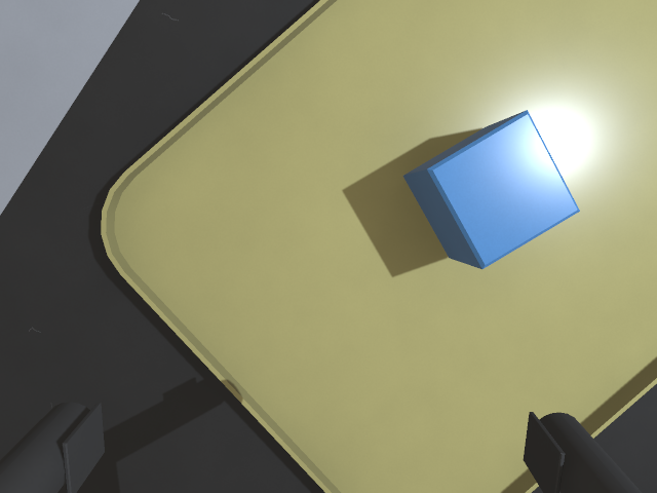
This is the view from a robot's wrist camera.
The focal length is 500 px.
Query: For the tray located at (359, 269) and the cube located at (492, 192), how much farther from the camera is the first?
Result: About 4.4 cm.
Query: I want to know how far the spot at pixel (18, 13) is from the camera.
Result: About 21.6 cm.
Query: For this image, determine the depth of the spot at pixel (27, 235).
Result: About 22.4 cm.
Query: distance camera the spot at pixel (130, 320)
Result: About 23.0 cm.
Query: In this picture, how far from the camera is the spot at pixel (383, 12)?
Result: About 22.3 cm.
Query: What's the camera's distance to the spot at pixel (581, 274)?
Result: About 24.0 cm.
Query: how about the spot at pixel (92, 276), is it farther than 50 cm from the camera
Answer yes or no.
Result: No.
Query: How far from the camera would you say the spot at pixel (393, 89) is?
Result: About 22.6 cm.
